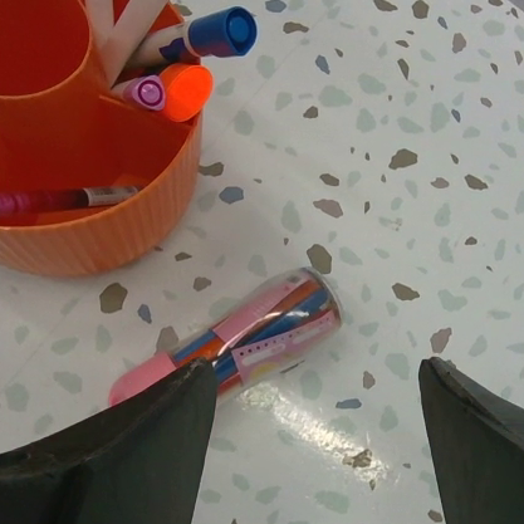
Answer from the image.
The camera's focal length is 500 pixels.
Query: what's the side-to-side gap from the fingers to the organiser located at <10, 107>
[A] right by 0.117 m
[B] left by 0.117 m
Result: [B]
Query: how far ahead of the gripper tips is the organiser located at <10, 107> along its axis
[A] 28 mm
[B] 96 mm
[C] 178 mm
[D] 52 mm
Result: [B]
